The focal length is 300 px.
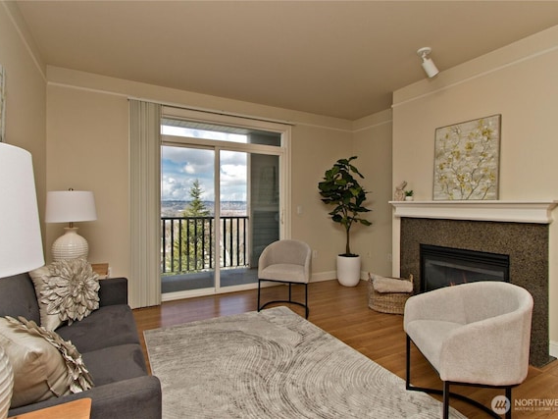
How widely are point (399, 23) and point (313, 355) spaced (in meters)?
2.67

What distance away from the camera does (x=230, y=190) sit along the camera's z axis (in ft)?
13.3

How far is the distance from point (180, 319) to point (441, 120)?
3.42 metres

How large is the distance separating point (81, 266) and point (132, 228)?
4.45ft

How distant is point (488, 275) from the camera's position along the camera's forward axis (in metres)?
2.76

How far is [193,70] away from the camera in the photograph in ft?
10.1

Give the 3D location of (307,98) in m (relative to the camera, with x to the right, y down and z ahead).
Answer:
(0.37, -1.47, 3.96)

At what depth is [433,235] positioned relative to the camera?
321cm

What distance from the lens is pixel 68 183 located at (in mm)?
3044

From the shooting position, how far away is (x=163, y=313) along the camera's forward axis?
126 inches

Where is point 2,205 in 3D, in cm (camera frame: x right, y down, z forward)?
(-59, -1, 61)

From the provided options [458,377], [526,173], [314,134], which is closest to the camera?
[458,377]

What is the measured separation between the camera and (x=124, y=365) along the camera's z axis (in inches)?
54.6

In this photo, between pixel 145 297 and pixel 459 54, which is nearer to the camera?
pixel 459 54

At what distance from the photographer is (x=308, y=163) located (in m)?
4.60

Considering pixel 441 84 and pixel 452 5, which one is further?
pixel 441 84

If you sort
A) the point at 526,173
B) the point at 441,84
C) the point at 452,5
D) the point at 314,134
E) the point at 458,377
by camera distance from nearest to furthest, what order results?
the point at 458,377, the point at 452,5, the point at 526,173, the point at 441,84, the point at 314,134

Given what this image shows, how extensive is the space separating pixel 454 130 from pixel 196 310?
3.31 metres

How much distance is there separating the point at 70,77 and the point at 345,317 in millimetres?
3859

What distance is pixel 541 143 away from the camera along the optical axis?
2.48 meters

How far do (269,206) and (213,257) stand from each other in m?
1.09

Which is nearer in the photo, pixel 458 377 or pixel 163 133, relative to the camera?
pixel 458 377

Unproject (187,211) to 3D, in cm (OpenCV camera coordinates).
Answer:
(-121, 3, 385)
